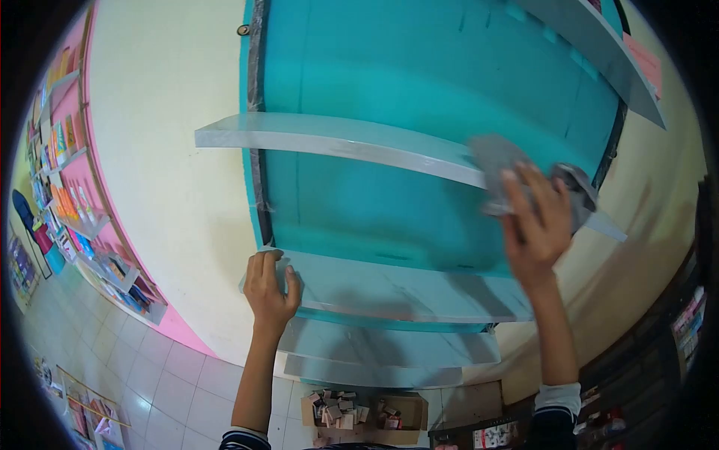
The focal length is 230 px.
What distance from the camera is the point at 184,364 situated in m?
0.977

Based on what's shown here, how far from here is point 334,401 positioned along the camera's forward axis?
2.889 ft

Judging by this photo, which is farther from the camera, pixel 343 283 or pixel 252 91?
pixel 343 283

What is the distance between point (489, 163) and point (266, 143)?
188mm

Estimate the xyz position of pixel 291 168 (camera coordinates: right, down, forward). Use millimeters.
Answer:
(-101, -93, 316)

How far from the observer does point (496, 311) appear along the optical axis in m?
0.339

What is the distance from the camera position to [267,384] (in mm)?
276

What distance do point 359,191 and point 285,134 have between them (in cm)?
18.4

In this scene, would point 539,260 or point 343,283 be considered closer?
point 539,260

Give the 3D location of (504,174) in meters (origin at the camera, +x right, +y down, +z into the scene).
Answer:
(0.122, -0.050, 0.165)

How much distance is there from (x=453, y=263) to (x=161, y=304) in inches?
42.71

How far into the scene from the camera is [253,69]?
204mm

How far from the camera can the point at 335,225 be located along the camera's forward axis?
1.258 feet

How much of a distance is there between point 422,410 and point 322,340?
1.026 m

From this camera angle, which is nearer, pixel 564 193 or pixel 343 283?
pixel 564 193

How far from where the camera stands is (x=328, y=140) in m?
0.169

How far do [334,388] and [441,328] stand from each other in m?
0.787

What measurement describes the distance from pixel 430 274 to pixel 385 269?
8.3 centimetres

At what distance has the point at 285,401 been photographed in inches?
39.39

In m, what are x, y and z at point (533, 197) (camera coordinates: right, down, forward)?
(0.153, -0.031, 0.161)

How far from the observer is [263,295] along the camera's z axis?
0.886 ft

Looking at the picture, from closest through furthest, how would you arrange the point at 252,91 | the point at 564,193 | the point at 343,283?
the point at 564,193
the point at 252,91
the point at 343,283

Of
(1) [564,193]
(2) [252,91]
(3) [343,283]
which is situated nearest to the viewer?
(1) [564,193]
